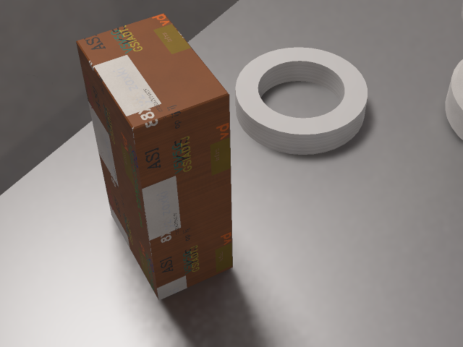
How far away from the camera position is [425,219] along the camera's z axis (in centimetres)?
59.6

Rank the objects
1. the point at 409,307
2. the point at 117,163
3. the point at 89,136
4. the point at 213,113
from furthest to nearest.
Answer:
the point at 89,136
the point at 409,307
the point at 117,163
the point at 213,113

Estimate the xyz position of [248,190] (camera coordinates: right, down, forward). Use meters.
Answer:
(0.014, 0.014, 0.618)

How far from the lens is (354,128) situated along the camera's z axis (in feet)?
2.135

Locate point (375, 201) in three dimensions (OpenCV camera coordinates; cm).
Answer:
(11.6, 2.2, 60.9)

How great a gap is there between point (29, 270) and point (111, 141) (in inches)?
5.62

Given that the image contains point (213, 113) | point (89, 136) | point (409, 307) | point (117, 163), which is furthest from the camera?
point (89, 136)

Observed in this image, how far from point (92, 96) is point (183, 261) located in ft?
0.427

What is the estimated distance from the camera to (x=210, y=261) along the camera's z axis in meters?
0.546

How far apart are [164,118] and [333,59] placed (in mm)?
304

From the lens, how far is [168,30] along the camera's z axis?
48.1cm

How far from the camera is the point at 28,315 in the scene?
0.541m

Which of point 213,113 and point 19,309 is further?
point 19,309

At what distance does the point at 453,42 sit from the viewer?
746mm

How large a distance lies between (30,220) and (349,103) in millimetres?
283

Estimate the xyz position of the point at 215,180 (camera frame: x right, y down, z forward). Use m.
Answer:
(-0.010, 0.004, 0.487)

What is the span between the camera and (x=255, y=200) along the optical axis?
0.611 metres

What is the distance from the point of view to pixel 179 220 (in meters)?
0.496

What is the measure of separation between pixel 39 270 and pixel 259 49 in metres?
0.312

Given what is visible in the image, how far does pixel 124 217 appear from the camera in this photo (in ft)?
1.813

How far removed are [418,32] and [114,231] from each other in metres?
0.372

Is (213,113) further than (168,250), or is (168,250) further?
(168,250)
